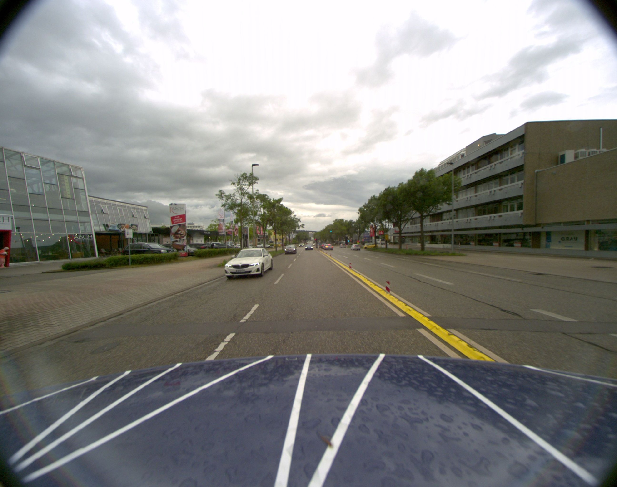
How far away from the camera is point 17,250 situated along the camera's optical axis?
68.0ft

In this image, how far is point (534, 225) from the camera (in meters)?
28.2

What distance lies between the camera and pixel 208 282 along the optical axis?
10.4 meters

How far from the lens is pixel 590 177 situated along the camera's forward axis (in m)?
22.2

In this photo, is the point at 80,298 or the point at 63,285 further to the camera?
the point at 63,285

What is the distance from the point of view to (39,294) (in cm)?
748

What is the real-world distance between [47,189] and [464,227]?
58.4 m

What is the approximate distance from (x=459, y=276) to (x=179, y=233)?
23.8 m

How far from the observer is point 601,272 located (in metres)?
11.0

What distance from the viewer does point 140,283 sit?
31.7 feet

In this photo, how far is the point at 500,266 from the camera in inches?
579

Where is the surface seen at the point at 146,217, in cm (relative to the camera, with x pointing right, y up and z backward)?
(-2823, 485, -3742)

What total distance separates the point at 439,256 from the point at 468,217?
826 inches

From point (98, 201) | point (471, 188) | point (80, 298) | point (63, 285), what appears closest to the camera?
point (80, 298)

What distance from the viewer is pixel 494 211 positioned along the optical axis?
113ft

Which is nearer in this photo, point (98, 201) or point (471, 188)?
point (98, 201)

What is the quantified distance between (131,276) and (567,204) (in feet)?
134

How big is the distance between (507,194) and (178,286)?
40.6 metres

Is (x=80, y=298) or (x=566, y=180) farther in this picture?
(x=566, y=180)

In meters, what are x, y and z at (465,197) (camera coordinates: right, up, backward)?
(27.98, 8.70, -38.79)

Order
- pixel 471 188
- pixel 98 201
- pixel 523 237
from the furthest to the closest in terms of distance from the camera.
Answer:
pixel 523 237, pixel 471 188, pixel 98 201

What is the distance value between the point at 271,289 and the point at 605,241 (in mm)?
33944

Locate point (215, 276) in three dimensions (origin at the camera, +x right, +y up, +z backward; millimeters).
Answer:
(-5314, -1703, -12161)
